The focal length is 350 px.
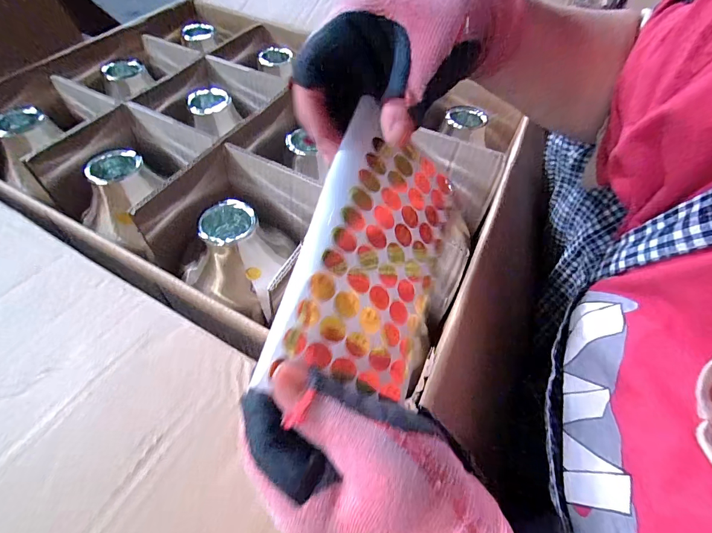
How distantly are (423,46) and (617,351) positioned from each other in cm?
20.0

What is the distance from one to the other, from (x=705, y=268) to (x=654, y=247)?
34 mm

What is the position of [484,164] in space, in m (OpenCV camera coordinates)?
(0.145, -0.116, 0.393)

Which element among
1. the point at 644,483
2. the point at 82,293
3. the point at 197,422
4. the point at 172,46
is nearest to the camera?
the point at 644,483

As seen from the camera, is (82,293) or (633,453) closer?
(633,453)

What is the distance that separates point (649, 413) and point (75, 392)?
325mm

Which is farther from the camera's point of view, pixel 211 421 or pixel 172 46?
pixel 172 46

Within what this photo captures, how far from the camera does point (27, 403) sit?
207 millimetres

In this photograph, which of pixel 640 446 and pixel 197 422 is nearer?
pixel 640 446

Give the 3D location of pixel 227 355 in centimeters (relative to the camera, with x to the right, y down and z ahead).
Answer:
(-8.7, 6.0, 23.4)

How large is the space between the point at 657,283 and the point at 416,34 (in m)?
0.184

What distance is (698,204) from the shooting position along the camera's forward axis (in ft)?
0.589

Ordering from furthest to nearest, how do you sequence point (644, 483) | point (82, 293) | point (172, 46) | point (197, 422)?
point (172, 46)
point (82, 293)
point (197, 422)
point (644, 483)

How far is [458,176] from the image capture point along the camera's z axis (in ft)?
1.365

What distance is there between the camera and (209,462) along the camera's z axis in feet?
0.644

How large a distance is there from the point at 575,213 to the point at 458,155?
13.7cm

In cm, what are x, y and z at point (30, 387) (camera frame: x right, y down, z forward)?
(-19.9, 7.4, 21.2)

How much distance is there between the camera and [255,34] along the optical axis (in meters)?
0.543

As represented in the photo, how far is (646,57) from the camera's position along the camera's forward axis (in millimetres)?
227

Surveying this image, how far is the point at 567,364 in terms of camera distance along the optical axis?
25.0 cm

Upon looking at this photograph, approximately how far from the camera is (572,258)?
14.01 inches

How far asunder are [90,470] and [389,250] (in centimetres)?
20.4

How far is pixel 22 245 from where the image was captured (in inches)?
10.65
